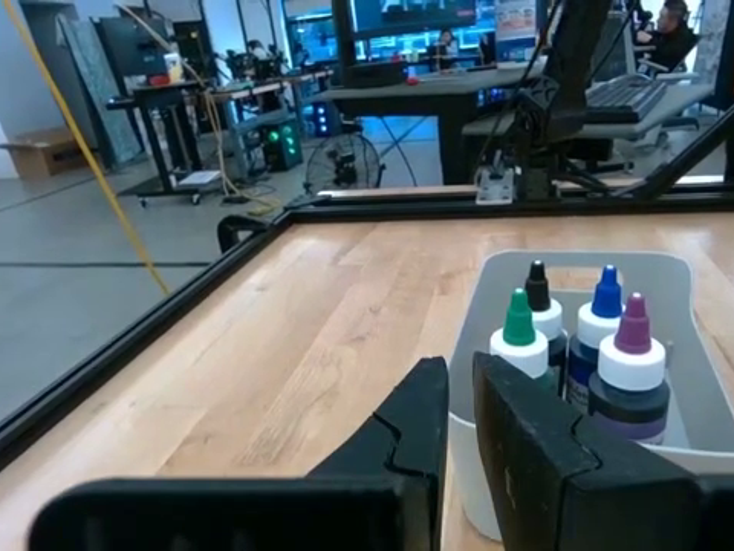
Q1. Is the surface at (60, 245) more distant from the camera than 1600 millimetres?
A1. yes

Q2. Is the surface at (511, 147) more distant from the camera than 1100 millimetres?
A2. no

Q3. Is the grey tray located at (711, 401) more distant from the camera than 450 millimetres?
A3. no

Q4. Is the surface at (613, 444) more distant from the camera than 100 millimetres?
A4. no

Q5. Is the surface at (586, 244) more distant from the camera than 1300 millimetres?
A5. no

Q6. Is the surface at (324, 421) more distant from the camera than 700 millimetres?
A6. no

